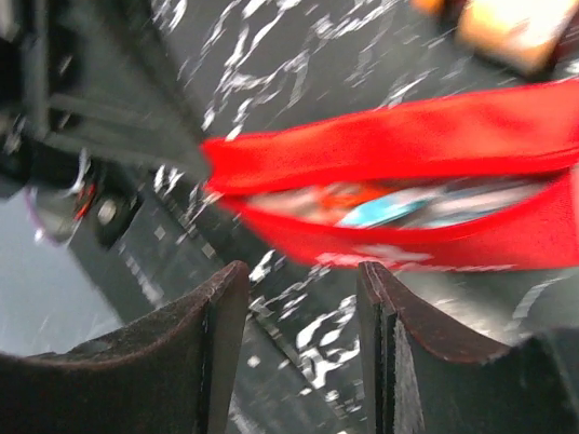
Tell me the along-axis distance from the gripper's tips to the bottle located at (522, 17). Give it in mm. approx. 137mm
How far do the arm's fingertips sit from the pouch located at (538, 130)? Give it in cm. approx. 9.9cm
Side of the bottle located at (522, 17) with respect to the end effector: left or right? right
